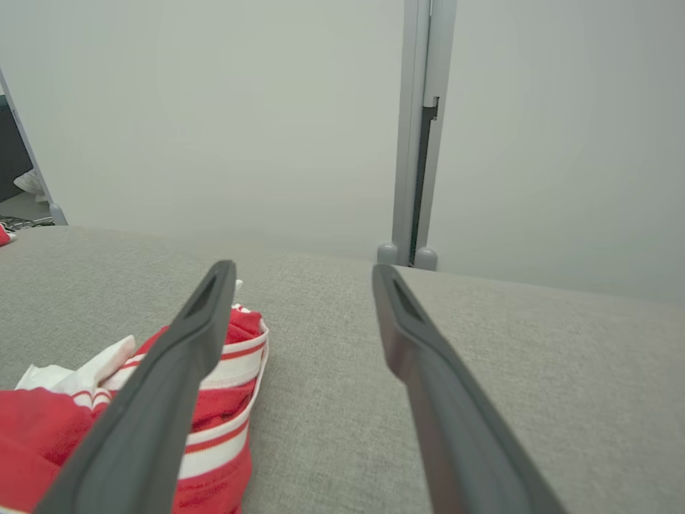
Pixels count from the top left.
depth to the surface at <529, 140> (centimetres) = 52.3
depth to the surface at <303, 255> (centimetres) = 42.0
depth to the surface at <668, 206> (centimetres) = 51.2
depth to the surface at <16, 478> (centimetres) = 11.2
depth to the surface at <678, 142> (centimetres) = 47.2
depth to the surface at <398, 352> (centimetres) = 8.3
